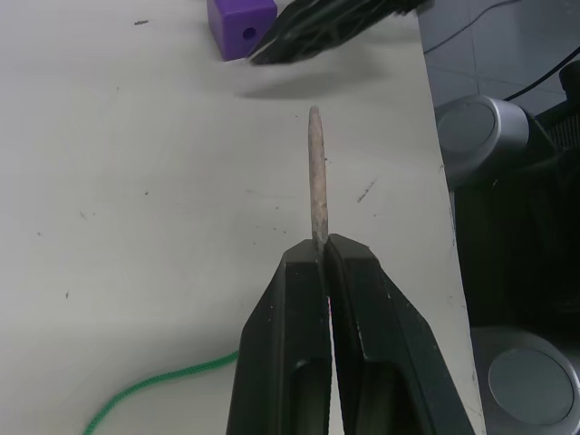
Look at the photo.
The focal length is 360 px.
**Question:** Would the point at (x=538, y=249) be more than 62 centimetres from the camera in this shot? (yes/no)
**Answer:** No

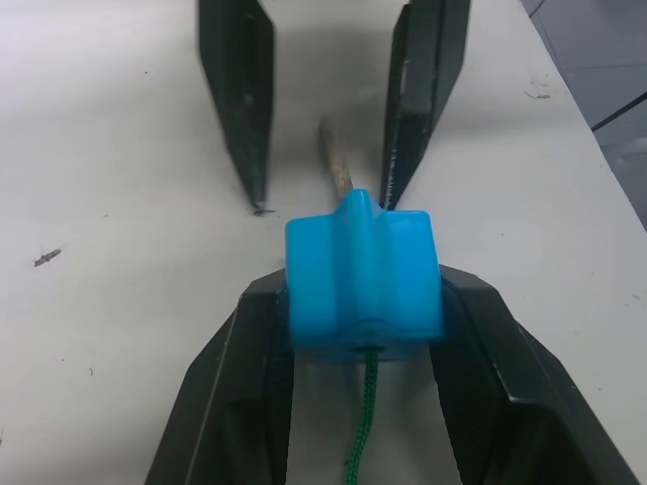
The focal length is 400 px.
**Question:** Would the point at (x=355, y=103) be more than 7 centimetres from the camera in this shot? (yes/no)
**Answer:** Yes

